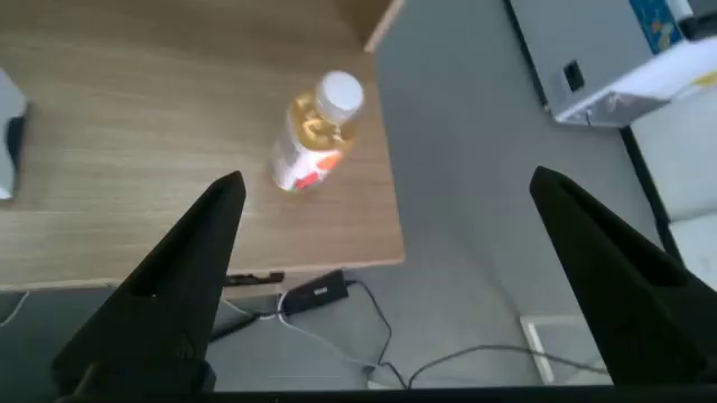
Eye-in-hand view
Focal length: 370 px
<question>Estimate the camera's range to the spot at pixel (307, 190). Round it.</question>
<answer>~46 cm</answer>
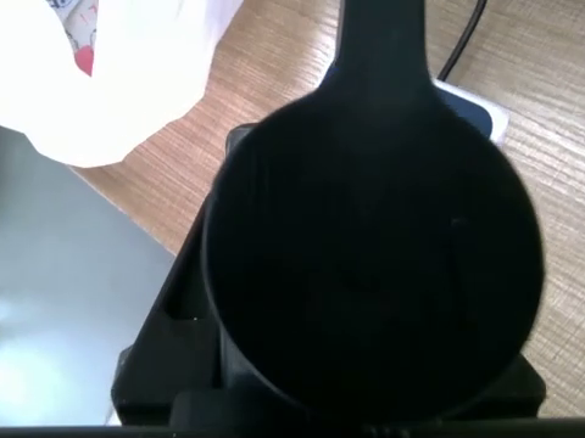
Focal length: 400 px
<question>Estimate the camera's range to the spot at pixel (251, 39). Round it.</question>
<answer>~32 cm</answer>
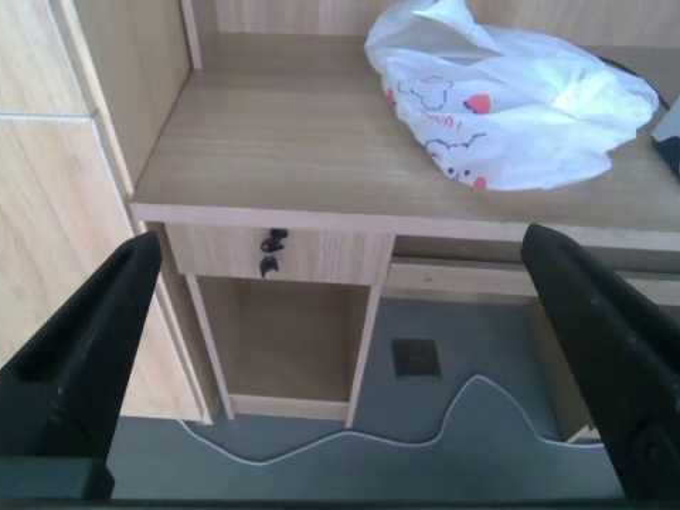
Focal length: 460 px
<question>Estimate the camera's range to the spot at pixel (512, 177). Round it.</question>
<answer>~50 cm</answer>
